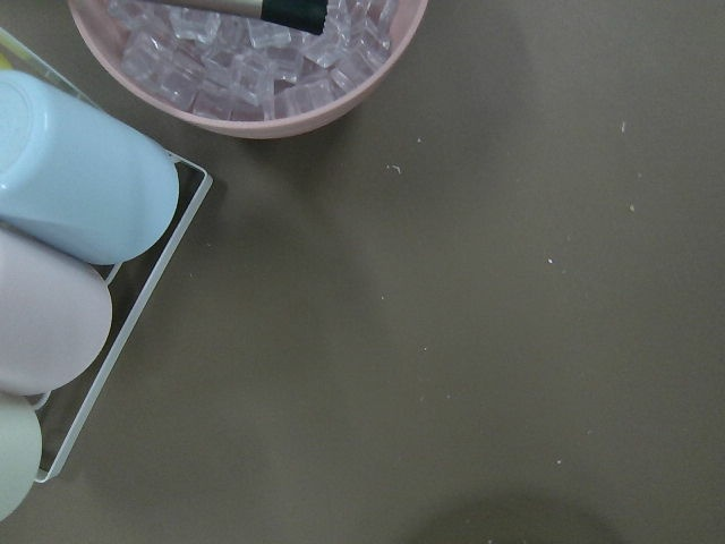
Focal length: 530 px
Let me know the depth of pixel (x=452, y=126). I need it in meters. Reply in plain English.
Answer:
In camera coordinates, pixel (x=452, y=126) has a depth of 0.375 meters.
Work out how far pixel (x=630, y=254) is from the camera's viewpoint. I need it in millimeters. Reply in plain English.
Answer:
The distance between the lens and pixel (x=630, y=254) is 368 millimeters.
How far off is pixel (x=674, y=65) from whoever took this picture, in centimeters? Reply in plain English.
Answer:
From the lens, pixel (x=674, y=65) is about 38.3 centimeters away.
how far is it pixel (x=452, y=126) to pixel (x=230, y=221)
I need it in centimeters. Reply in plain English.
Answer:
Between pixel (x=452, y=126) and pixel (x=230, y=221), the distance is 17.0 centimeters.
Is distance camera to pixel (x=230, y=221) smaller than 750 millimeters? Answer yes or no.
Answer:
Yes.
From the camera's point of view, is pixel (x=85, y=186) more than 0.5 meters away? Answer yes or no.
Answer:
No.
